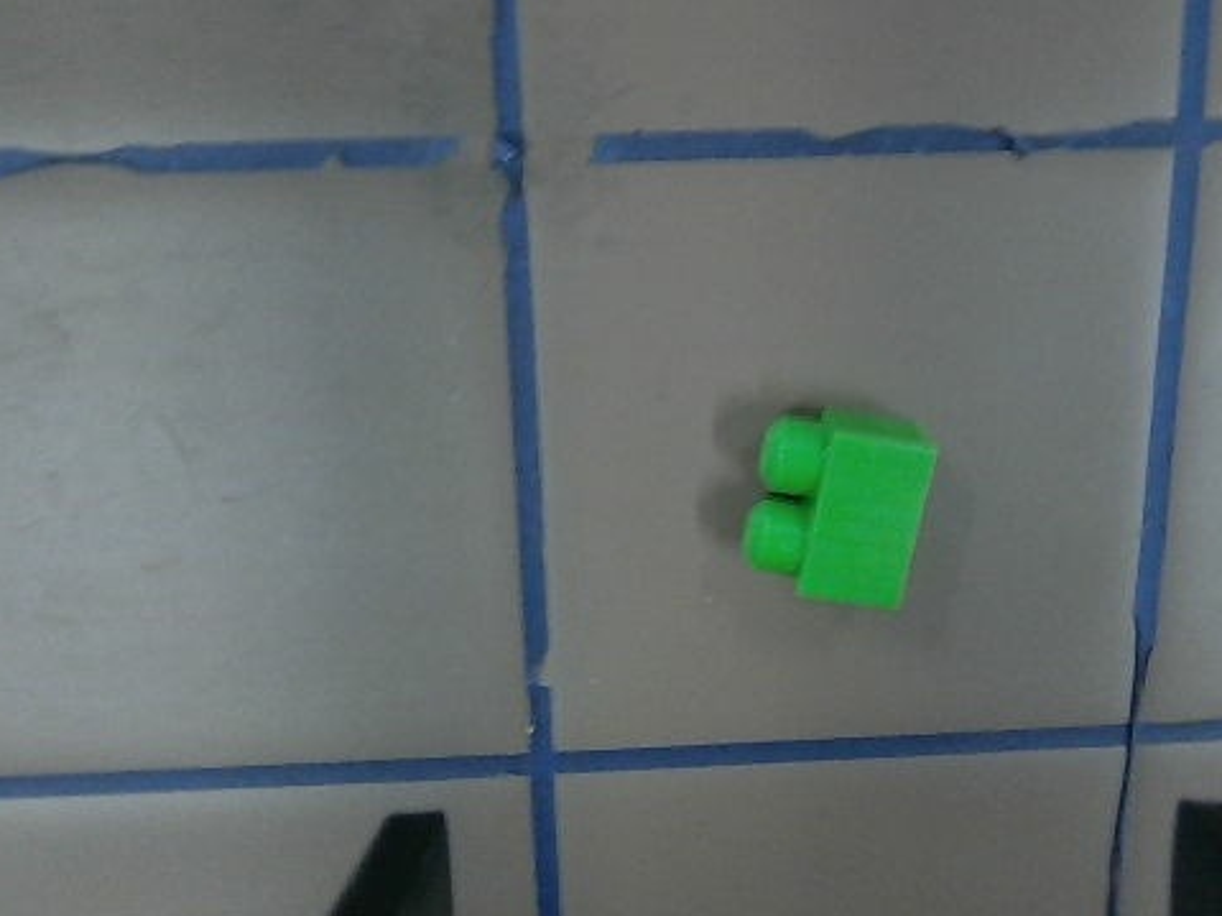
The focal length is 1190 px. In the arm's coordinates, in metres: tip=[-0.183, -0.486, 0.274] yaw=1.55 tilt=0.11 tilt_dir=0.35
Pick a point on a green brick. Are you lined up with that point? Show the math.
Green brick: pixel (840, 511)
Going straight down, the gripper lands at: (718, 398)
Gap right in the picture ≈ 0.041 m
Gap up in the picture ≈ -0.035 m
Picture right, in the arm's axes = (cos(yaw), sin(yaw)) = (cos(1.55), sin(1.55)) = (0.021, 1.000)
Picture up, in the arm's axes = (-sin(yaw), cos(yaw)) = (-1.000, 0.021)
Move = gap right * picture right + gap up * picture up = 0.041 * (0.021, 1.000) + (-0.035) * (-1.000, 0.021) = (0.036, 0.040) m
Goal = tip + move = (-0.183, -0.486) + (0.036, 0.040) = (-0.147, -0.446) m
Distance to move = sqrt(0.036^2 + 0.040^2) = 0.054 m
Lined up (within 0.02 m)? 0.054 >= 0.02, so no
